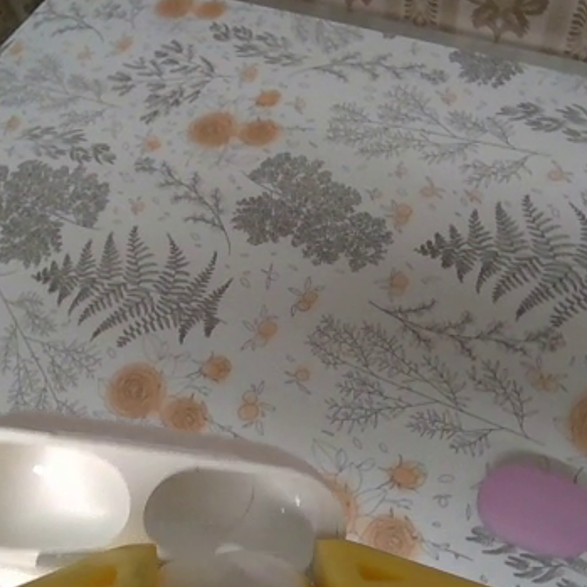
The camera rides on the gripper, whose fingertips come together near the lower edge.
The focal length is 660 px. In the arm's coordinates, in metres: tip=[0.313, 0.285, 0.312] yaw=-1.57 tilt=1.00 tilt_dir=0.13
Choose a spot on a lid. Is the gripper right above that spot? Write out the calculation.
Lid: pixel (31, 488)
Going straight down, the gripper lands at: (236, 574)
Offset right in the image ≈ -0.027 m
Offset up in the image ≈ 0.011 m
Image right, in the arm's axes = (cos(yaw), sin(yaw)) = (cos(-1.57), sin(-1.57)) = (0.001, -1.000)
Image up, in the arm's axes = (-sin(yaw), cos(yaw)) = (1.000, 0.001)
Move = offset right × image right + offset up × image up = -0.027 × (0.001, -1.000) + 0.011 × (1.000, 0.001) = (0.011, 0.027) m
Goal = tip + move = (0.313, 0.285) + (0.011, 0.027) = (0.324, 0.312) m
Distance to move = √(0.011² + 0.027²) = 0.029 m
Lined up (within 0.02 m)? 0.029 ≥ 0.02, so no
